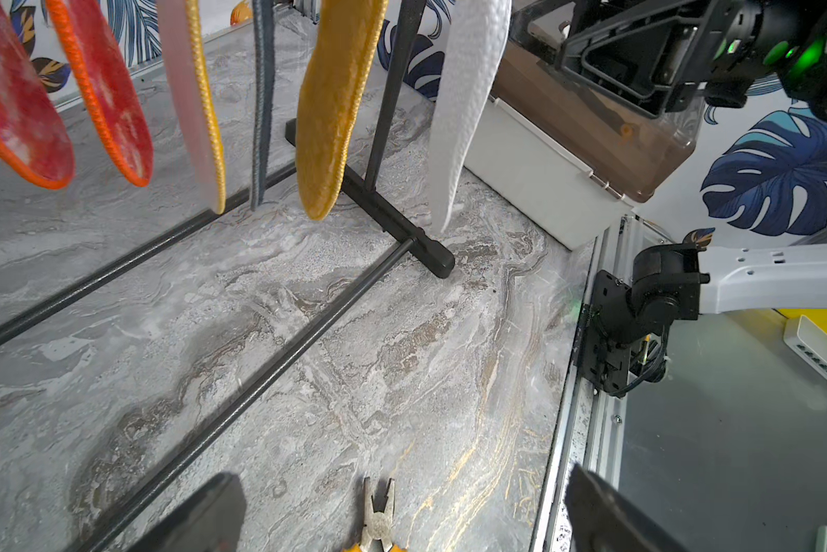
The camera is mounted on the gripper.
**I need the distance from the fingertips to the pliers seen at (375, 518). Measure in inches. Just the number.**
10

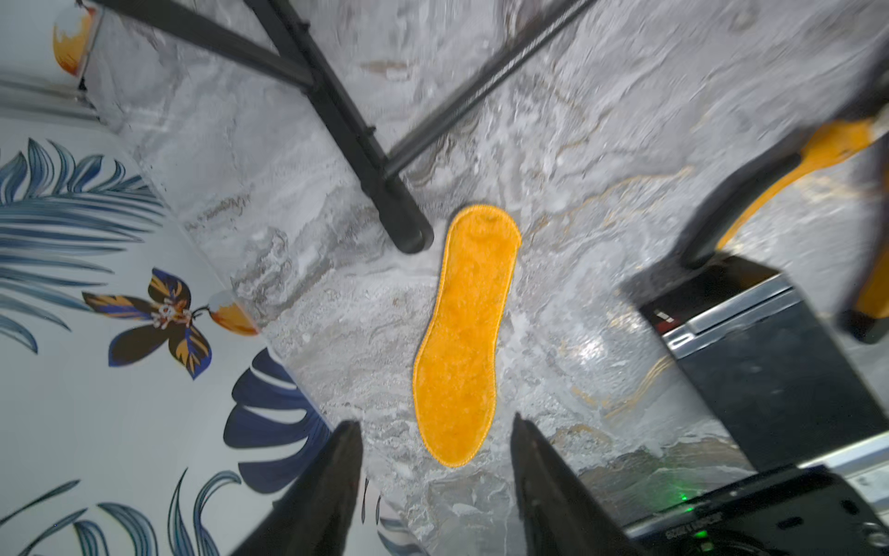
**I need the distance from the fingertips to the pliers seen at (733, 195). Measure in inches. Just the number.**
9

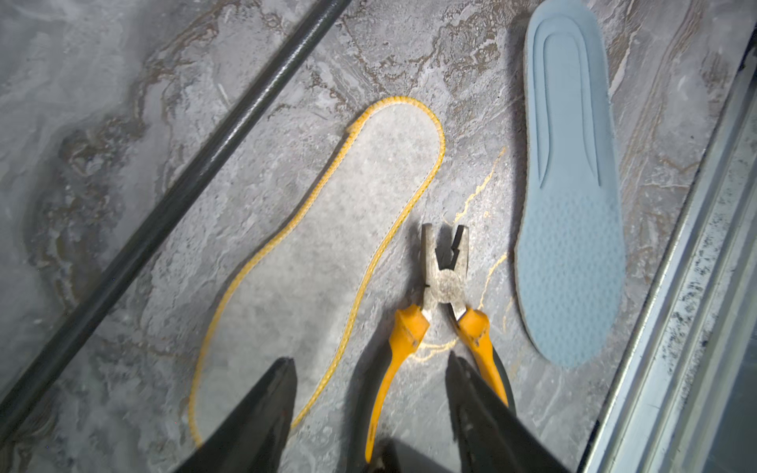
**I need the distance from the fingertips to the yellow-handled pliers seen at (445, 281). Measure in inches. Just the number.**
3

